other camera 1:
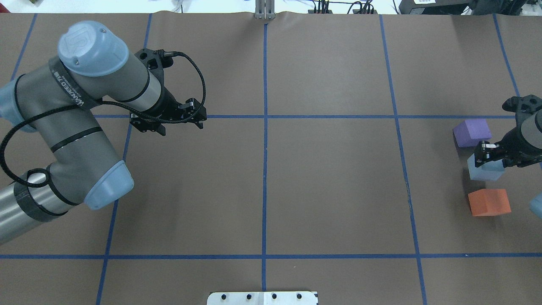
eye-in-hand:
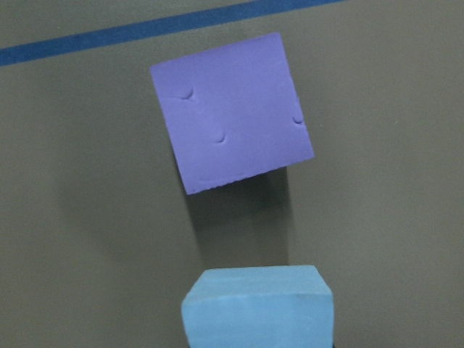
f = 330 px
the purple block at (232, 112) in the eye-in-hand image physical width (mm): 59
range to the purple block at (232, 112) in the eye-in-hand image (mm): 148
